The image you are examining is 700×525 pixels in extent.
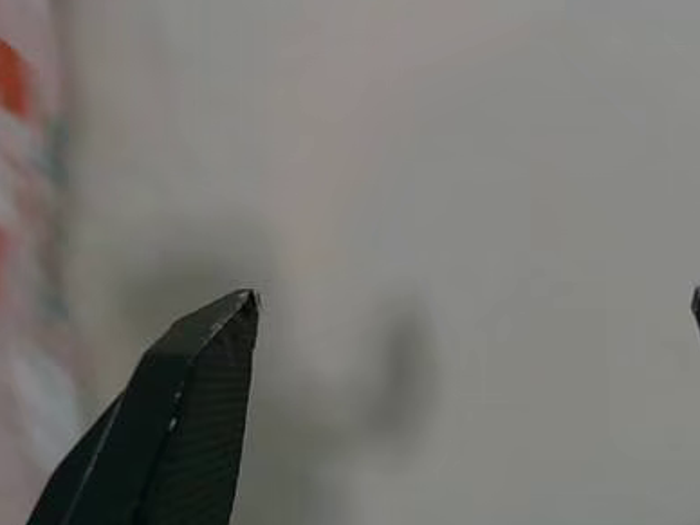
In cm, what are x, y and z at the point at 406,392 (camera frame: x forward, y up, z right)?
(25.7, -4.5, 2.0)

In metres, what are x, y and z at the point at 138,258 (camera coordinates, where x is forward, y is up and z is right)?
(0.279, 0.002, -0.078)

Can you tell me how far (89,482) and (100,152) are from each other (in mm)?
237

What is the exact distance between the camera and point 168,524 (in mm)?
77

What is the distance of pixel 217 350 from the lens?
9.5 cm

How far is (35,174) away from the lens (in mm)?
268

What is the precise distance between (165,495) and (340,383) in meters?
0.186

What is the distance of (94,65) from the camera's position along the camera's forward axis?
0.299 m

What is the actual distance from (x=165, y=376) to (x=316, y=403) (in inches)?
7.06

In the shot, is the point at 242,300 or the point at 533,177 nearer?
the point at 242,300

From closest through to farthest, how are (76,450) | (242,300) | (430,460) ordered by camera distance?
1. (76,450)
2. (242,300)
3. (430,460)

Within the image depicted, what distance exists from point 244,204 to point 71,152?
0.072 metres

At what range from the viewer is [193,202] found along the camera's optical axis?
0.282 meters

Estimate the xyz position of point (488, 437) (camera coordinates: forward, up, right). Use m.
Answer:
(0.250, -0.059, 0.047)

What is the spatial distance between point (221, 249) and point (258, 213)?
0.019 meters

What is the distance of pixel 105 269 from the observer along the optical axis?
279mm

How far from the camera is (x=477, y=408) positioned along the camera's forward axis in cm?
25.3

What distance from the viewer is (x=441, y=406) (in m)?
0.255

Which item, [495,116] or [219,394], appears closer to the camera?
[219,394]

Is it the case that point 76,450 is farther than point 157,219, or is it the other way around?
point 157,219

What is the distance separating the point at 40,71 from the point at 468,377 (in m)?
0.194

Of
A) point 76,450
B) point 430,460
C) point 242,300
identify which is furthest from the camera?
point 430,460

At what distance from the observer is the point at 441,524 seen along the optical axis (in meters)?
0.247
